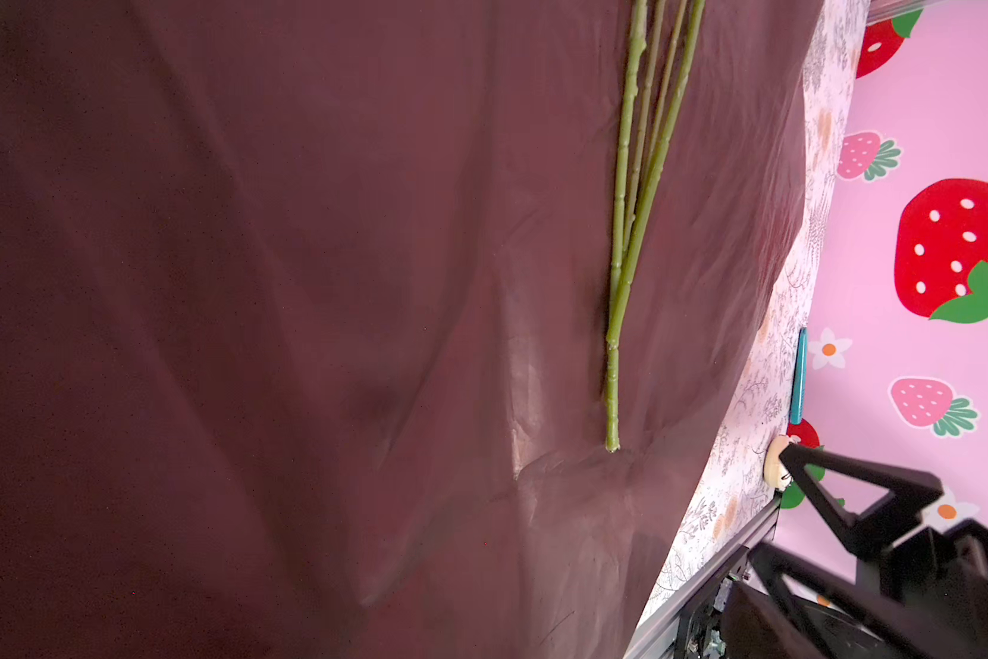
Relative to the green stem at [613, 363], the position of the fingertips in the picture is lower.
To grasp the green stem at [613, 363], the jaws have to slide right.
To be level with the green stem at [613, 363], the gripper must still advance 12.7 centimeters.
